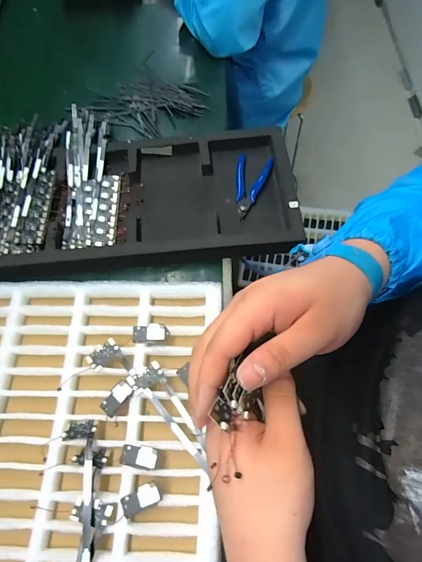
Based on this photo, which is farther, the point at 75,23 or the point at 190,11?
the point at 75,23

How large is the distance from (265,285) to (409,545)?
19.6cm

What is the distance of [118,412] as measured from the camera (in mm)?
335

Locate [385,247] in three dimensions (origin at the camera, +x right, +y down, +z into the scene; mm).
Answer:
(134, -24, 257)

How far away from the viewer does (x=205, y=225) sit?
1.555ft

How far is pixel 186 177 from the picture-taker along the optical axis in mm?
551

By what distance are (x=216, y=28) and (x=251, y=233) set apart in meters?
0.446

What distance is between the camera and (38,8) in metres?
0.820

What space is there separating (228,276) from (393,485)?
0.308 metres

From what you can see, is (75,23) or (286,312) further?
(75,23)

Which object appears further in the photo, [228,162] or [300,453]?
[228,162]

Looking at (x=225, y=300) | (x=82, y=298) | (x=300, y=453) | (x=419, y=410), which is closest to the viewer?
(x=300, y=453)

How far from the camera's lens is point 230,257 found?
48.5 cm

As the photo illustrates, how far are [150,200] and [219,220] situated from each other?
0.392 ft

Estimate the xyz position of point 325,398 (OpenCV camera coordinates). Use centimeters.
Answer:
(10.4, 10.9, 28.8)

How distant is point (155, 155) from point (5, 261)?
0.284m

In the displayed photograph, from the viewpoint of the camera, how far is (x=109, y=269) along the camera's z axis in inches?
18.90

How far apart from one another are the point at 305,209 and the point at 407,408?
3.443 ft

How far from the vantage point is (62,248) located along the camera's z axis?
48.0cm

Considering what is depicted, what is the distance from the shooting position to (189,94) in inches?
25.36

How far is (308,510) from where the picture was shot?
0.597ft

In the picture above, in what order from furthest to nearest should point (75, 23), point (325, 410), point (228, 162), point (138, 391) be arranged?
point (75, 23) > point (228, 162) > point (138, 391) > point (325, 410)

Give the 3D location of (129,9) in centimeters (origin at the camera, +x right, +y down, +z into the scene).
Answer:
(-18.0, -58.4, 79.0)
